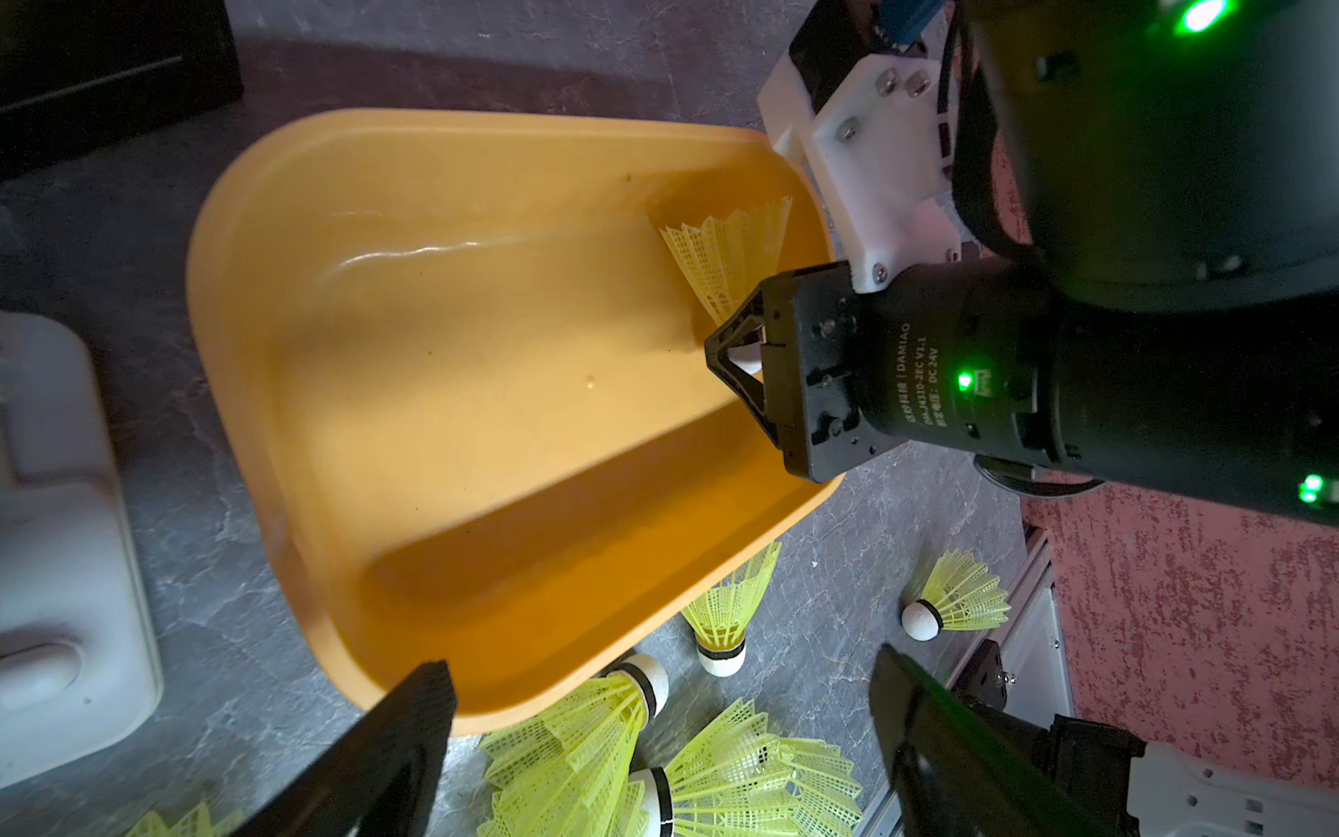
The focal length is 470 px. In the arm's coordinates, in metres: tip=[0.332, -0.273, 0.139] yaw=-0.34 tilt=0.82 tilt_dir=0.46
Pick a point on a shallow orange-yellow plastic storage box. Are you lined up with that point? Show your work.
Shallow orange-yellow plastic storage box: at (509, 472)
Where the gripper would land if it went straight down: (484, 569)
Offset right in the picture ≈ 0.009 m
Offset up in the picture ≈ 0.037 m
Picture right, in the arm's axes = (cos(yaw), sin(yaw)) = (cos(-0.34), sin(-0.34)) = (0.943, -0.333)
Picture up, in the arm's axes = (-sin(yaw), cos(yaw)) = (0.333, 0.943)
Move = offset right · picture right + offset up · picture up = 0.009 · (0.943, -0.333) + 0.037 · (0.333, 0.943) = (0.021, 0.032) m
New position = tip + move = (0.332, -0.273) + (0.021, 0.032) = (0.353, -0.241) m
Distance to move = √(0.021² + 0.032²) = 0.038 m
Lined up (within 0.02 m)? 0.038 ≥ 0.02, so no
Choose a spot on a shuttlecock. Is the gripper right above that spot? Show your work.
Shuttlecock: at (959, 602)
Where the gripper would land if it went straight down: (484, 569)
Offset right in the picture ≈ 0.370 m
Offset up in the picture ≈ -0.068 m
Picture right, in the arm's axes = (cos(yaw), sin(yaw)) = (cos(-0.34), sin(-0.34)) = (0.943, -0.333)
Picture up, in the arm's axes = (-sin(yaw), cos(yaw)) = (0.333, 0.943)
Move = offset right · picture right + offset up · picture up = 0.370 · (0.943, -0.333) + (-0.068) · (0.333, 0.943) = (0.326, -0.187) m
New position = tip + move = (0.332, -0.273) + (0.326, -0.187) = (0.658, -0.460) m
Distance to move = √(0.326² + (-0.187)²) = 0.376 m
Lined up (within 0.02 m)? 0.376 ≥ 0.02, so no
